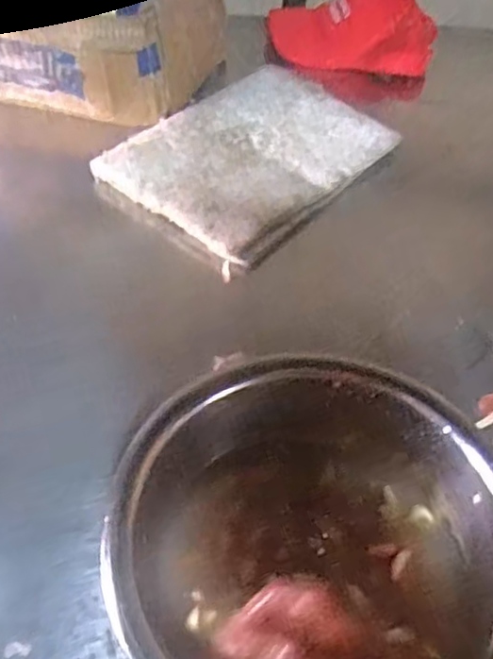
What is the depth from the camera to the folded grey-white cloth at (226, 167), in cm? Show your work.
Edge pixels: (90, 171), (400, 136)
True size parallel to the image plane ≈ 40.1 cm
Size in the image = √((400 − 90)² + (171 − 136)²) = 312 px
Focal length ≈ 670 px
Distance from the camera = focal length × true size ÷ size in the image = 670 × 40.1 ÷ 312 = 86.1 cm
